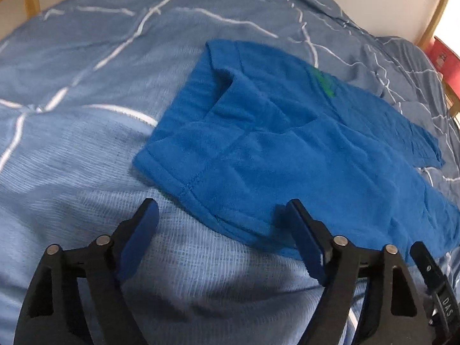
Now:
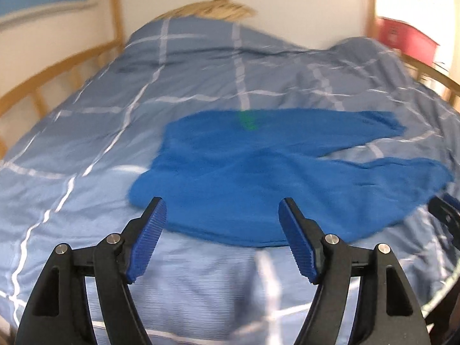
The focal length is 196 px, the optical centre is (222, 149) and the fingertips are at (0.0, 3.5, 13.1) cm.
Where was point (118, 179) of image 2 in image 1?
[107, 133]
